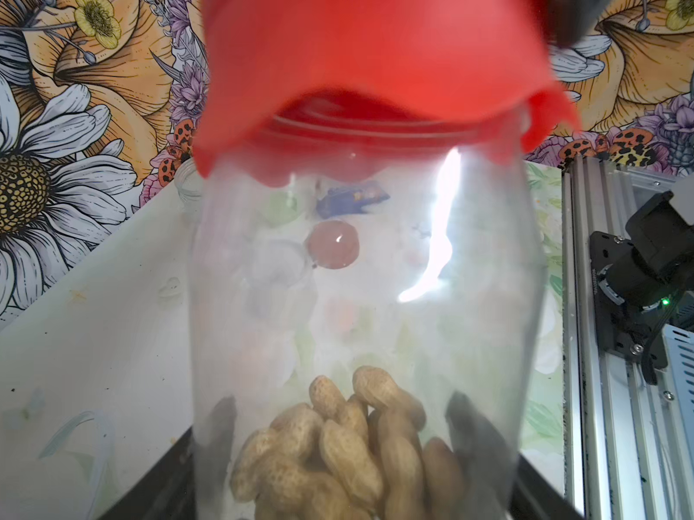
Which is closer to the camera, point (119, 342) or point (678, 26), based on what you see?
point (119, 342)

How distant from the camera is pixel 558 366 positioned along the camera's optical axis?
374mm

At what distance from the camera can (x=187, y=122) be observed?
0.59m

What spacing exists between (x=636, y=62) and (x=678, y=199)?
316 millimetres

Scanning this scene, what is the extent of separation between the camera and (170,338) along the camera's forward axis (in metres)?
0.40

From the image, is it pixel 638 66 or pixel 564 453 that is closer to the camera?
pixel 564 453

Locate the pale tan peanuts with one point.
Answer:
(342, 445)

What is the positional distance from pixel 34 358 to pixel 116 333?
0.10 metres

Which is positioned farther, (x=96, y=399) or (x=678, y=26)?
(x=678, y=26)

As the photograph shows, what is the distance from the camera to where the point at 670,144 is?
0.53m

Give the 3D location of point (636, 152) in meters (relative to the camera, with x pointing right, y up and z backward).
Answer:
(0.550, 0.192, -0.554)

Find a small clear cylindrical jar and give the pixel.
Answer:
(365,278)

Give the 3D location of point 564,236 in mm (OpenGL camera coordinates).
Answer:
(363, 37, -490)

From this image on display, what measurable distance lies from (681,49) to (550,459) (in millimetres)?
599

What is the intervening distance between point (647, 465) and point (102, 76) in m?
0.83

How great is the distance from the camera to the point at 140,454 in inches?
12.66

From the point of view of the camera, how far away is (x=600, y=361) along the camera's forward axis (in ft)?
1.23

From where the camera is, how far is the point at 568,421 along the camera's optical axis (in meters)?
0.34

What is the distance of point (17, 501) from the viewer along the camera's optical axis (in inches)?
11.80
